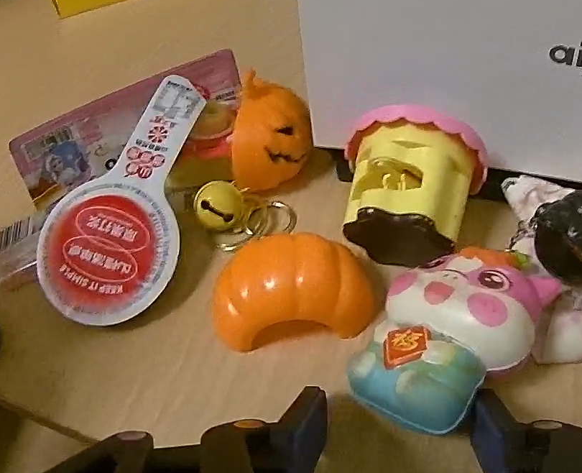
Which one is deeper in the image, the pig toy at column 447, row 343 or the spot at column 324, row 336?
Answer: The spot at column 324, row 336.
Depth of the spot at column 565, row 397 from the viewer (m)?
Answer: 0.159 m.
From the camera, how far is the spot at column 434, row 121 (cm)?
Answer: 18.9 cm.
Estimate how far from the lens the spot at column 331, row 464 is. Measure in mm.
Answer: 162 mm.
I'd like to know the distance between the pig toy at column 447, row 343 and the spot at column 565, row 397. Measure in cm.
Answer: 5.9 cm.
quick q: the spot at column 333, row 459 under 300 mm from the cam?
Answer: Yes.
